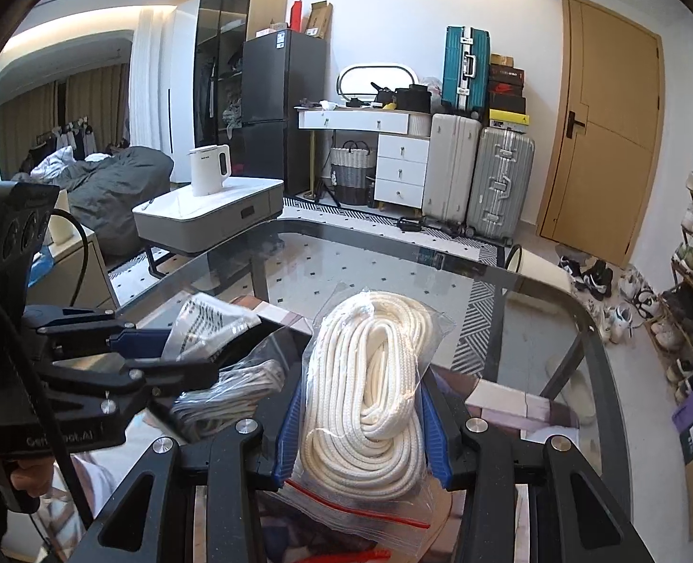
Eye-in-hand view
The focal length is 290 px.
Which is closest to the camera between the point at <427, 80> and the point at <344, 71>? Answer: the point at <427, 80>
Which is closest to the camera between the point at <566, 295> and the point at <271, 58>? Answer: the point at <566, 295>
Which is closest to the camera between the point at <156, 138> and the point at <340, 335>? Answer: the point at <340, 335>
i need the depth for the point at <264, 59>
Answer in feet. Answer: about 5.7 feet
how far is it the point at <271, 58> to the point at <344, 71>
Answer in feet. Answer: about 2.0 feet
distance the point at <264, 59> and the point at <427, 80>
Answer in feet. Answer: about 4.1 feet
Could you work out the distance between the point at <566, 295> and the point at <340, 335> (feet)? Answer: about 1.7 feet
